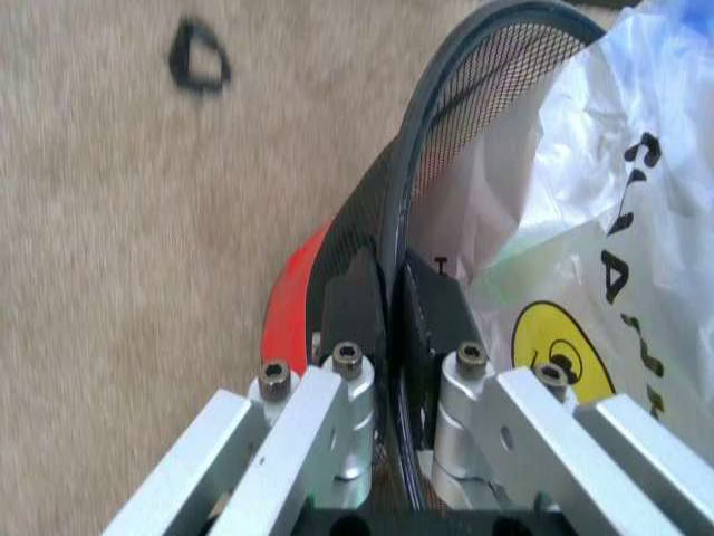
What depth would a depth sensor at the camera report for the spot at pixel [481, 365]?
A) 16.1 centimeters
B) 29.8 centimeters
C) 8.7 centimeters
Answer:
C
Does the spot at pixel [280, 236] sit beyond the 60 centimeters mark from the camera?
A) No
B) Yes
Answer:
A
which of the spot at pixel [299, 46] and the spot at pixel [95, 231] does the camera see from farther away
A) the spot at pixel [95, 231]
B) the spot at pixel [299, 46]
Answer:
B
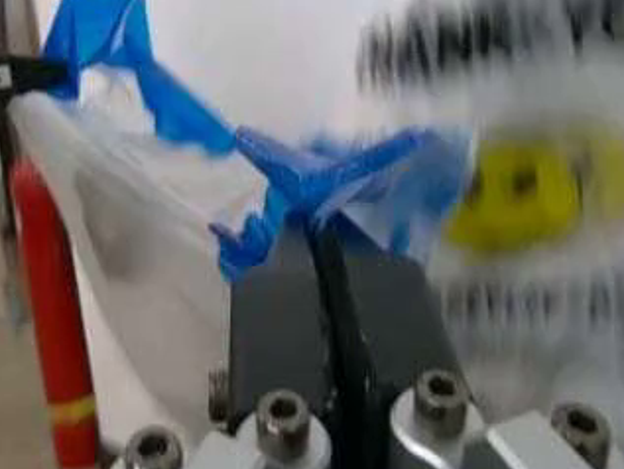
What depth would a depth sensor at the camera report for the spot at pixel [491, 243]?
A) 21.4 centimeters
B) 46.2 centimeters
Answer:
B
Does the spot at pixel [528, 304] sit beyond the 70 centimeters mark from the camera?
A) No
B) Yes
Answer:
A
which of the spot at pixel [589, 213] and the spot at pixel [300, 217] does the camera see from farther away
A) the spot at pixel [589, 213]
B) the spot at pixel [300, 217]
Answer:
A
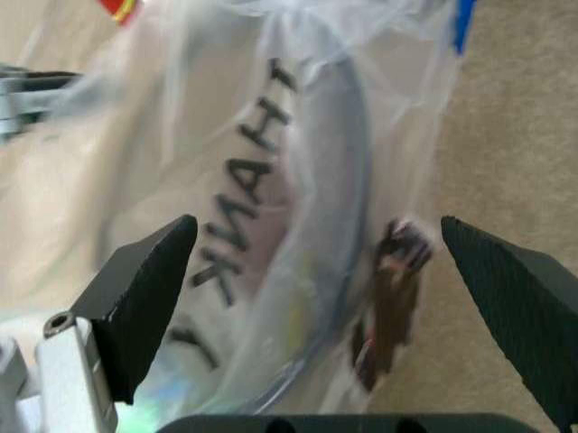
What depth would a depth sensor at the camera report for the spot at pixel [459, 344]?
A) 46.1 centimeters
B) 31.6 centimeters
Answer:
B
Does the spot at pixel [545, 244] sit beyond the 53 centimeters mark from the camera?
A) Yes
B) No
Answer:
B
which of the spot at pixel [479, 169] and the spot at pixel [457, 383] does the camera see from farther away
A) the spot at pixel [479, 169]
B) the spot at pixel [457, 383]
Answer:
A
